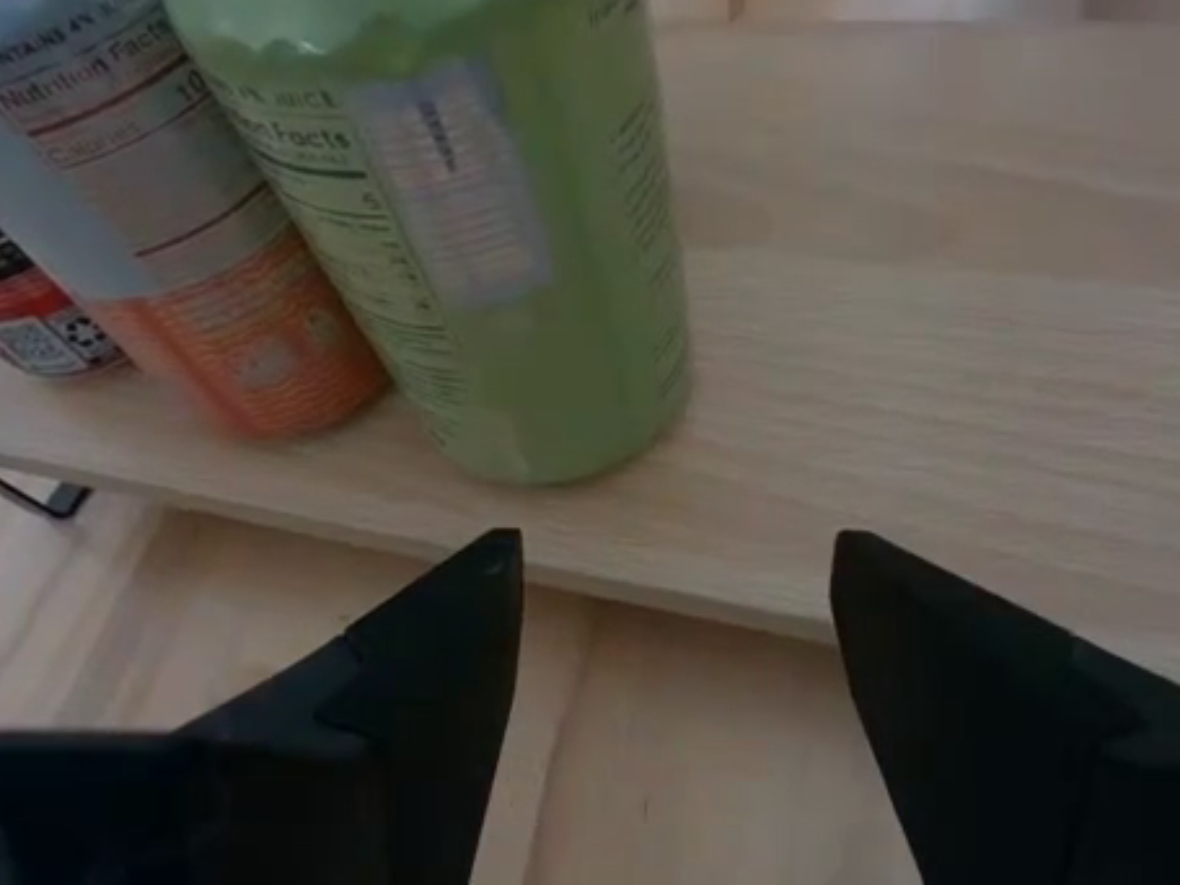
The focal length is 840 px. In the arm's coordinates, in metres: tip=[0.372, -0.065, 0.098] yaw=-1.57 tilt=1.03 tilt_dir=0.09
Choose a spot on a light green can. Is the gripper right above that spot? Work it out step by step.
Light green can: at (472, 187)
Spot straight below the gripper: (717, 777)
Error right in the image ≈ -0.025 m
Error up in the image ≈ 0.047 m
Image right, in the arm's axes = (cos(yaw), sin(yaw)) = (cos(-1.57), sin(-1.57)) = (0.001, -1.000)
Image up, in the arm's axes = (-sin(yaw), cos(yaw)) = (1.000, 0.001)
Move = error right * image right + error up * image up = -0.025 * (0.001, -1.000) + 0.047 * (1.000, 0.001) = (0.047, 0.025) m
Goal = tip + move = (0.372, -0.065) + (0.047, 0.025) = (0.419, -0.040) m
Length of the move = sqrt(0.047^2 + 0.025^2) = 0.053 m
Lined up (within 0.02 m)? 0.053 >= 0.02, so no
